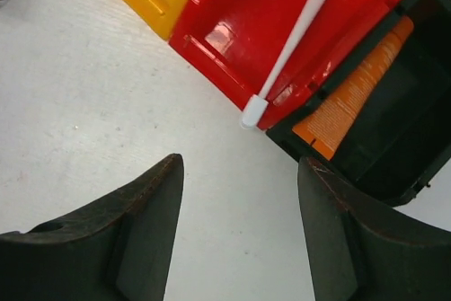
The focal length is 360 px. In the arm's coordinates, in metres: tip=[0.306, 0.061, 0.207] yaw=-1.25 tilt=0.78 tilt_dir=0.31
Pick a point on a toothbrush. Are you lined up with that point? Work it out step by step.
Toothbrush: pixel (257, 106)
Going straight down, the gripper lands at: (239, 125)
Error right in the image: about 0.014 m
Error up in the image: about 0.016 m
Image right, in the arm's axes = (cos(yaw), sin(yaw)) = (cos(-1.25), sin(-1.25)) = (0.315, -0.949)
Image up, in the arm's axes = (-sin(yaw), cos(yaw)) = (0.949, 0.315)
Move = error right * image right + error up * image up = 0.014 * (0.315, -0.949) + 0.016 * (0.949, 0.315) = (0.020, -0.008) m
Target = tip + move = (0.306, 0.061) + (0.020, -0.008) = (0.326, 0.053) m
Length of the move = sqrt(0.020^2 + (-0.008)^2) = 0.022 m
Lined up (within 0.02 m)? 0.022 >= 0.02, so no
